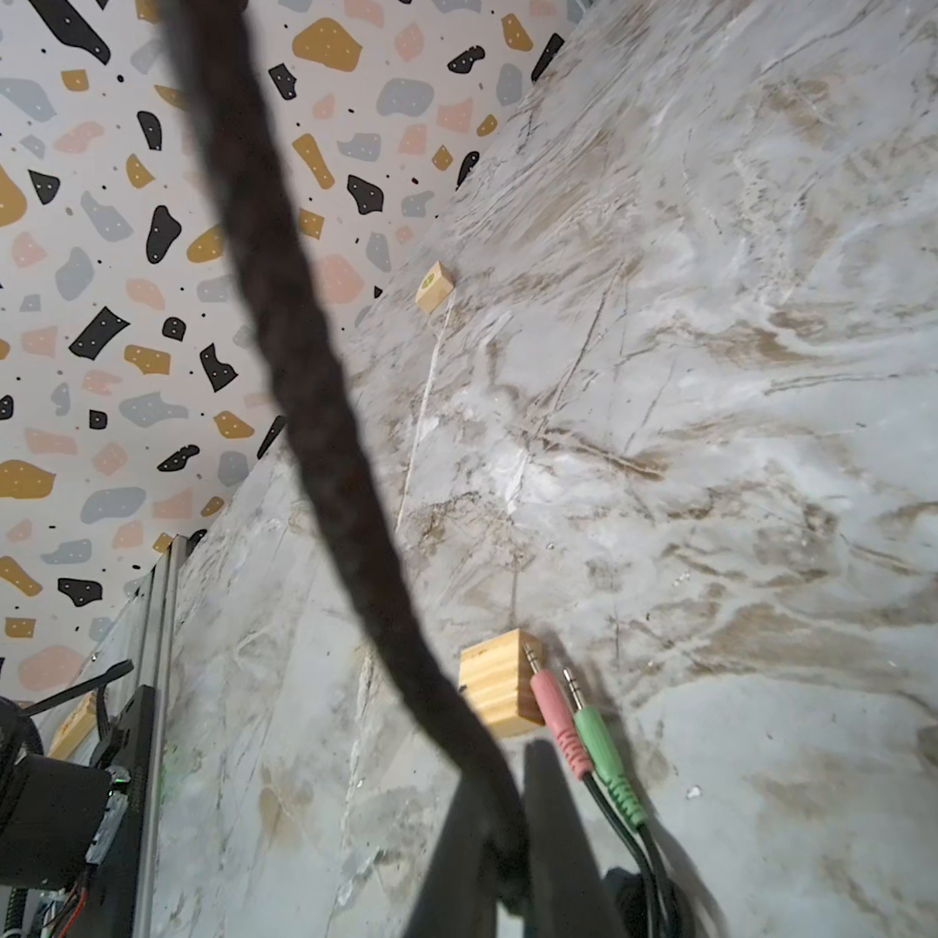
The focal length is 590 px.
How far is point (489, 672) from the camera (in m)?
0.214
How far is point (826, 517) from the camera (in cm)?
17.4
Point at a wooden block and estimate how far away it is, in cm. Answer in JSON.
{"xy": [492, 663], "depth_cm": 21.5}
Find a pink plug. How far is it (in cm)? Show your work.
Location: (550, 698)
Opposite edges: (526, 645), (584, 777)
Size in pixels = √((584 - 526)² + (777 - 645)²) = 144 px
True size ≈ 4.6 cm
Depth = focal length · true size / size in pixels = 590 · 4.6 / 144 = 18.8 cm
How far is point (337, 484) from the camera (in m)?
0.055
